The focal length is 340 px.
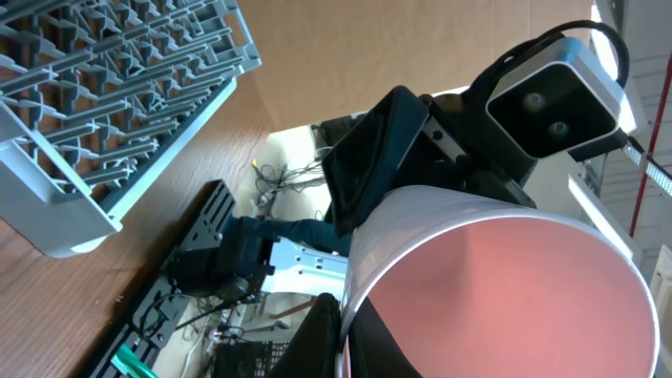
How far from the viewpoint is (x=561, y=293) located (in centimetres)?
10.4

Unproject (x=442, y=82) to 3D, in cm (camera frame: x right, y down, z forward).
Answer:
(25.3, -26.1, 82.7)

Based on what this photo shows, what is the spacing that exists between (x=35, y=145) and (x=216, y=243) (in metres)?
0.333

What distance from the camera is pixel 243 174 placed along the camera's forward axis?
0.756 metres

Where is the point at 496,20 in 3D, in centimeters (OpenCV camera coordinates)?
(34.3, -36.8, 73.6)

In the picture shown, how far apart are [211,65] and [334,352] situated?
0.660 meters

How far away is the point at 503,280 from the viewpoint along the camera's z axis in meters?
0.124

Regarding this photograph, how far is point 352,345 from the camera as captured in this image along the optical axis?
0.222 feet

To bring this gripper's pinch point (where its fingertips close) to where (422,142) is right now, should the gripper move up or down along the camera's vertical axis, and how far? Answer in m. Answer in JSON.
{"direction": "up", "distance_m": 0.061}

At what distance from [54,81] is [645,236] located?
426.0 cm

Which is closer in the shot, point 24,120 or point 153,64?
point 24,120

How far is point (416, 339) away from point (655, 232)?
4.160 m

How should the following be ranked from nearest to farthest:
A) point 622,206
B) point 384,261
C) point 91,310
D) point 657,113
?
point 384,261, point 91,310, point 657,113, point 622,206

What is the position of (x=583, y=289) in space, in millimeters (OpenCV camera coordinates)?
(70, 29, 97)

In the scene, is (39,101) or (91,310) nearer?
(39,101)

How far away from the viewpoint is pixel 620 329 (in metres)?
0.092

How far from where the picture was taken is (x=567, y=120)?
15.7cm

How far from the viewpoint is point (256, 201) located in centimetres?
256.3

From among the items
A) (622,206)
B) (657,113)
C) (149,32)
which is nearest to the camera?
(149,32)

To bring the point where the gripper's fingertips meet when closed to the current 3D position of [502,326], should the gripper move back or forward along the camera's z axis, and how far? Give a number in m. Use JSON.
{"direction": "forward", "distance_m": 0.027}

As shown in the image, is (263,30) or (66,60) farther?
(263,30)

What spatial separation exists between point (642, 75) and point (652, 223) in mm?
1323

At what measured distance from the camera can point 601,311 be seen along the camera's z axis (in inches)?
3.72

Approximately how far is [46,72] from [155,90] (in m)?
0.228

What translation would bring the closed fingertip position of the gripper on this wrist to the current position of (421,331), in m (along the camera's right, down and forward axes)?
(0.033, 0.020, 0.034)

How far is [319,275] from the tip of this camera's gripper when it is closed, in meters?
0.378

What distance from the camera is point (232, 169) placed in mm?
721
